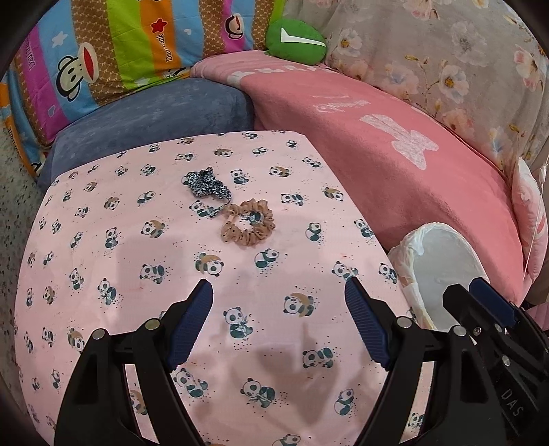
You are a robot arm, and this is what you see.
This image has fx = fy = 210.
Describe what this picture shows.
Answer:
A black two-fingered gripper is held over a table with a panda-patterned cover, with two hair ties on it and fabric-covered furniture around it.
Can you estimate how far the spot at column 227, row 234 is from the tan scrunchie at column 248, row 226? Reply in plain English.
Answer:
Between the tan scrunchie at column 248, row 226 and the spot at column 227, row 234, the distance is 3.3 centimetres.
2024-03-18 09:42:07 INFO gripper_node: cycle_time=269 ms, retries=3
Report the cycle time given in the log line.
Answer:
The cycle time is 269 ms.
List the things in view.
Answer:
There are two scrunchies, a table with a patterned cover, a lined bin, a green and white cushion, patterned fabrics, a pink cover and a black gripper.
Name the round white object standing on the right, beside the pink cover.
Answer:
A lined bin
